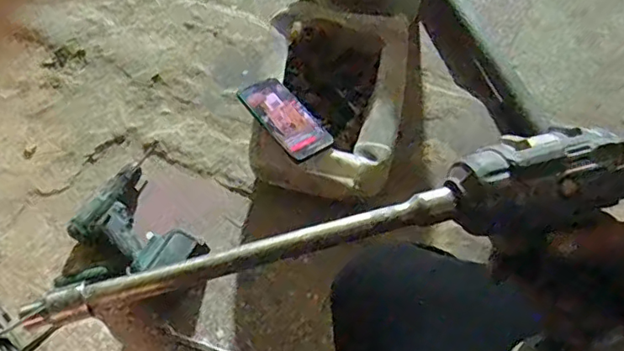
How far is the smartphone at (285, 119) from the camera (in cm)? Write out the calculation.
Edge pixels: (253, 83), (317, 153)
Real size parallel to the image plane ≈ 14.5 cm
Size in pixels = √((317 − 253)² + (153 − 83)²) = 95 px
Focal length ≈ 560 px
Depth = focal length × real size ÷ size in pixels = 560 × 14.5 ÷ 95 = 85.5 cm
